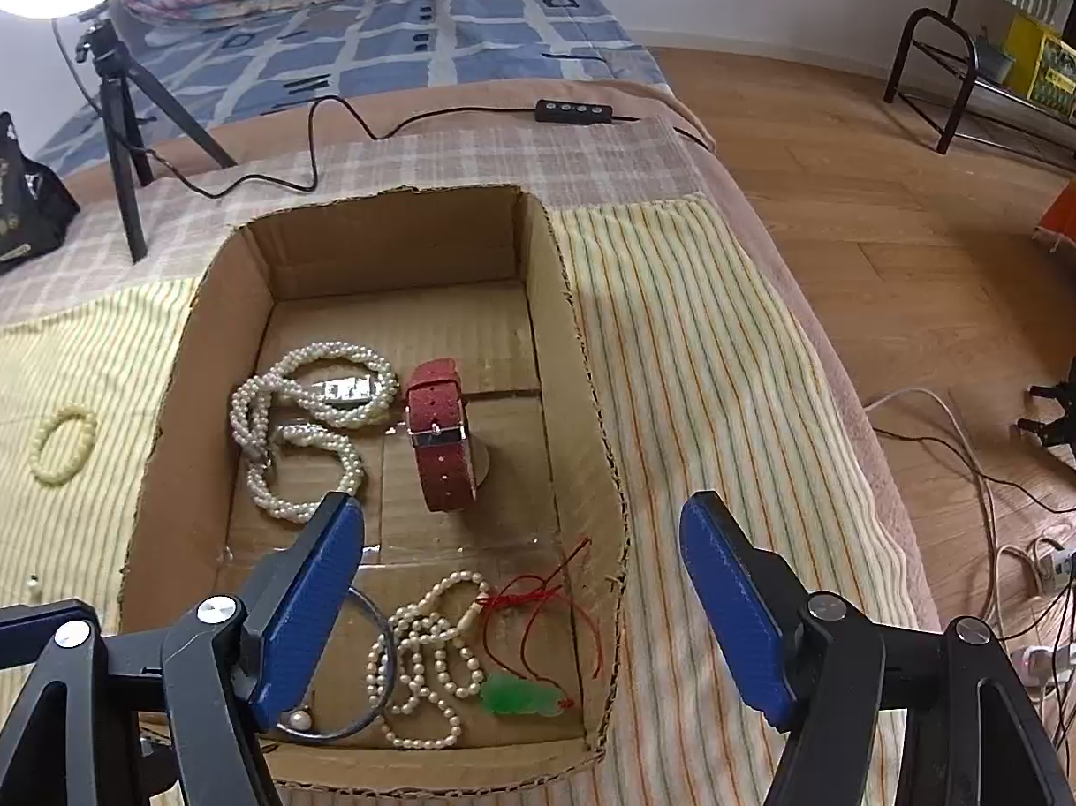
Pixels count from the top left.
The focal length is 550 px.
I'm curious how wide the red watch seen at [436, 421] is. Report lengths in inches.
approx. 0.8in
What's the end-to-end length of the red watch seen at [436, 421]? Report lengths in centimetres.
approx. 5.9cm
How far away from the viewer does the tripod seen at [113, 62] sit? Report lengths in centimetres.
approx. 29.1cm
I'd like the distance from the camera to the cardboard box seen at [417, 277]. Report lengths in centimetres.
approx. 30.5cm
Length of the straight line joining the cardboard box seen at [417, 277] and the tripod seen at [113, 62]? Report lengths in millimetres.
approx. 324mm
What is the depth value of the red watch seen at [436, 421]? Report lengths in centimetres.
approx. 19.2cm
